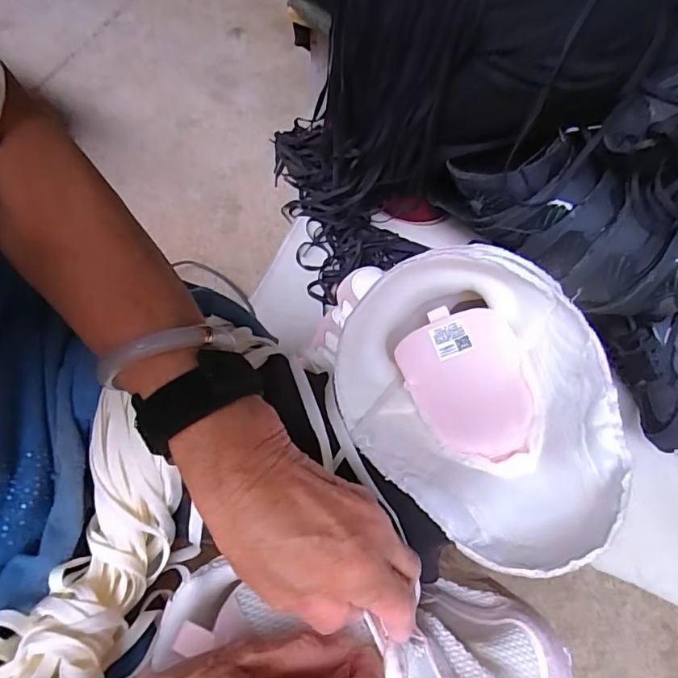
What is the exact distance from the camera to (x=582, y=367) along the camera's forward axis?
0.284 m

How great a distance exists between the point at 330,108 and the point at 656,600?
0.791 metres

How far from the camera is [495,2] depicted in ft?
1.580

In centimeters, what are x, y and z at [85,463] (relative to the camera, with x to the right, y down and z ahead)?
(-15.8, 7.8, 30.4)

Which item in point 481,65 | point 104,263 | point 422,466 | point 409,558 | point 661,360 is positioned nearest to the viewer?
point 104,263

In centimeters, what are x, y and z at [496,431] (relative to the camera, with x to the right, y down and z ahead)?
(9.9, 5.8, 30.7)

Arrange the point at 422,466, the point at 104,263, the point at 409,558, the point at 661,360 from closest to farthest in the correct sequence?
the point at 104,263 < the point at 409,558 < the point at 422,466 < the point at 661,360

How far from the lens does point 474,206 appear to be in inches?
24.48

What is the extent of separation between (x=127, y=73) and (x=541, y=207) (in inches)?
34.12

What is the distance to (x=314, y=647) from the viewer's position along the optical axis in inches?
9.48

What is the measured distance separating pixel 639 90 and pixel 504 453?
16.96 inches

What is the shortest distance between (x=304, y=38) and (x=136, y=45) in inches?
18.28

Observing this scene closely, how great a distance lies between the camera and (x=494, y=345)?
0.332 m

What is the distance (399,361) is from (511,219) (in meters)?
0.330

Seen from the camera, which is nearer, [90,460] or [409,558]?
[409,558]

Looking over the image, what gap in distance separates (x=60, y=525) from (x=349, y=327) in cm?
21.7

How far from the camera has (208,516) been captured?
0.721ft

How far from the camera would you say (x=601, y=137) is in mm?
517

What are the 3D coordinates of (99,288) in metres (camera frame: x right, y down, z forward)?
(-0.107, -0.023, 0.219)

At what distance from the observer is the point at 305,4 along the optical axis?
2.088 feet

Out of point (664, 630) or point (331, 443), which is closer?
point (331, 443)

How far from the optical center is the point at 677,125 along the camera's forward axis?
0.465m

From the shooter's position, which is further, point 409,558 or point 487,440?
point 487,440
